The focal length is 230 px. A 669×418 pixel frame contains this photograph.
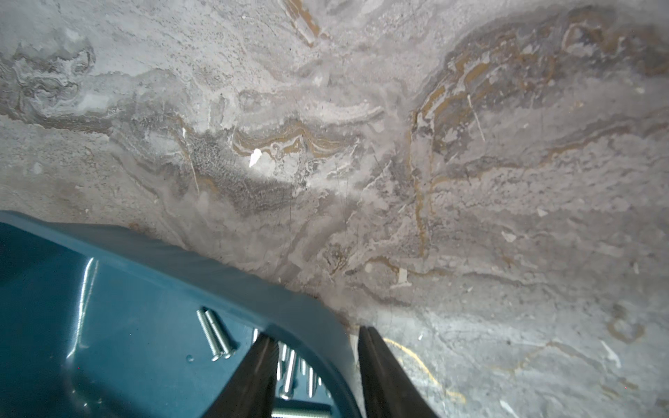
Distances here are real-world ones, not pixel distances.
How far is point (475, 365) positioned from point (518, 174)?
0.100 metres

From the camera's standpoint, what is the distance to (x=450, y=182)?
0.439 feet

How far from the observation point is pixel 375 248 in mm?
142

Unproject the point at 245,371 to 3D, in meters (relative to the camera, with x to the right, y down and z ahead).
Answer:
(-0.023, 0.046, 0.070)

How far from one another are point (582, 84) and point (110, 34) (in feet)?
1.088

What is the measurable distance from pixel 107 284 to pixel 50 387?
0.290 feet

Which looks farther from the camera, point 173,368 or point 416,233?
point 173,368

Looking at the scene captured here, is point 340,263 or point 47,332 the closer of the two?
point 340,263

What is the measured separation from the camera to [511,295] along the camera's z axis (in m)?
0.125

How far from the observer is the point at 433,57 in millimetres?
137

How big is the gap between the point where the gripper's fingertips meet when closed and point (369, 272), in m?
0.057

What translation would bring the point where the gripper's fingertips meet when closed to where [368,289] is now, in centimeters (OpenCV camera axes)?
(2.7, -0.4, 4.8)

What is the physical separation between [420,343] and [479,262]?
0.055 metres

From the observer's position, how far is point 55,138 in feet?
0.688

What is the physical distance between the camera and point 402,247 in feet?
0.456

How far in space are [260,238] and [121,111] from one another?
0.157m

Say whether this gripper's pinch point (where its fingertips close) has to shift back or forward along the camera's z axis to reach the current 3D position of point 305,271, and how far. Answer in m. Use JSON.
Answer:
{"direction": "forward", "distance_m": 0.057}

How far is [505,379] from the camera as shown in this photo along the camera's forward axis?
4.92 inches

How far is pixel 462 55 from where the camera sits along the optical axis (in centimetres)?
13.4

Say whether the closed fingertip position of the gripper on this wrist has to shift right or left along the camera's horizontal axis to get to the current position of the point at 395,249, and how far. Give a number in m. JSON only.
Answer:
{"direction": "right", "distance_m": 0.043}

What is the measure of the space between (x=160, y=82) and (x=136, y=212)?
97 millimetres

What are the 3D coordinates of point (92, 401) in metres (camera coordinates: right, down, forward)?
(-0.188, 0.149, 0.191)

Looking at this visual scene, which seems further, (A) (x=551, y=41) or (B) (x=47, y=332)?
(B) (x=47, y=332)

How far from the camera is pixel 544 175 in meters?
0.123

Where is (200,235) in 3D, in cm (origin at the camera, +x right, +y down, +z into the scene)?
(-8.9, 2.0, 17.2)
